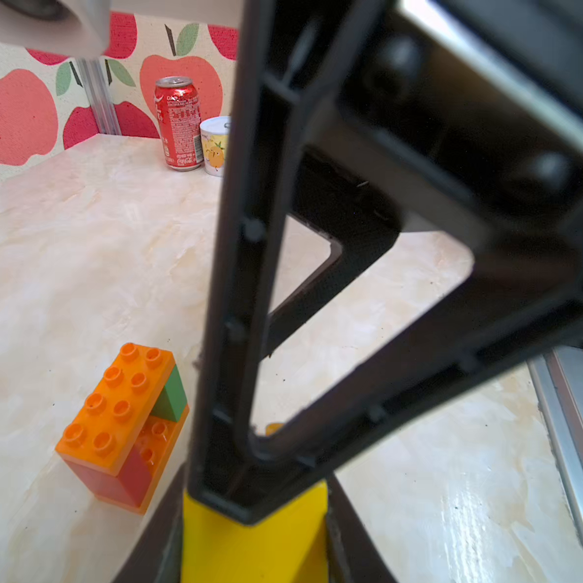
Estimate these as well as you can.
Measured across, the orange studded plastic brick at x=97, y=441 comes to 0.031 m.
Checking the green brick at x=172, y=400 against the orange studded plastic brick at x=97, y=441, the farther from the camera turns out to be the green brick.
